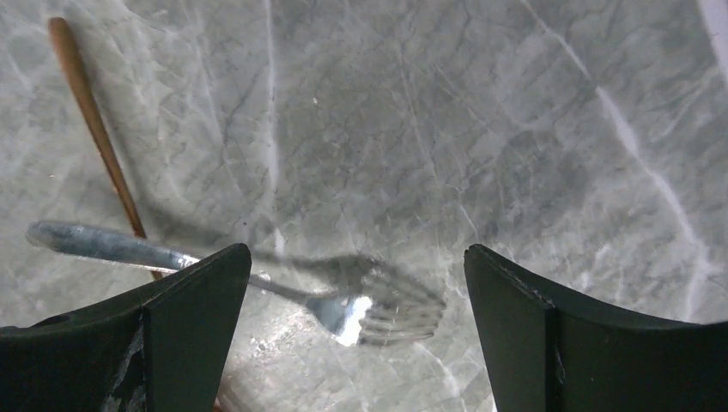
Relative to point (575, 382), point (456, 185) is further back by 3 inches.
Measured in 3D, the distance from point (397, 43) to point (574, 266) is 5 inches.
The camera is separated from point (397, 43) by 5 inches.
Point (52, 233) is at a depth of 6 inches.
